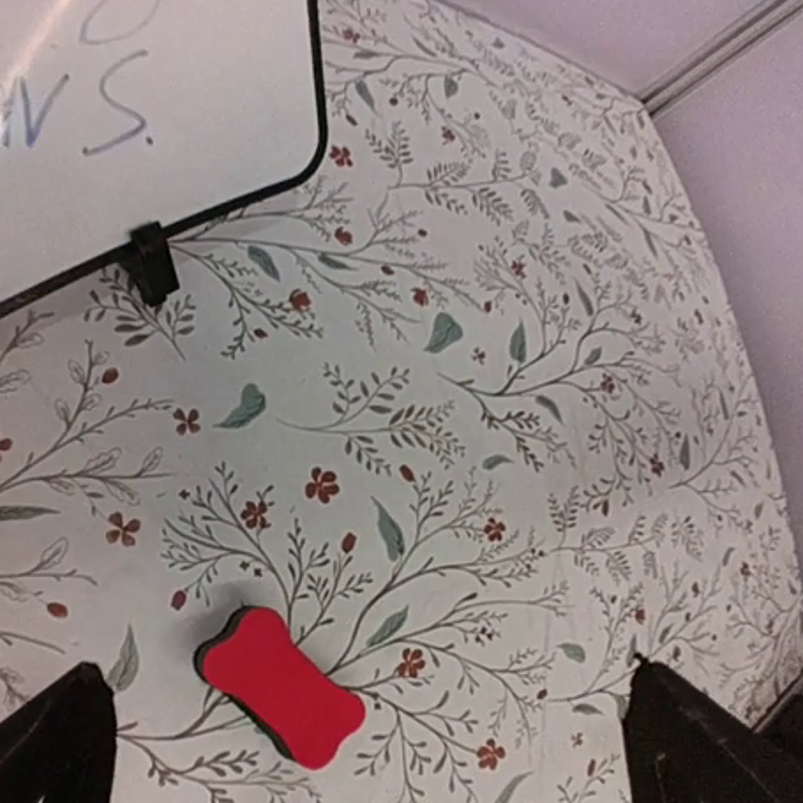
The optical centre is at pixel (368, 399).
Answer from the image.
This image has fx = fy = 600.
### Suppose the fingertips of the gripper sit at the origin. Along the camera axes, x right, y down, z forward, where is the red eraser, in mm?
(-44, 49, 120)

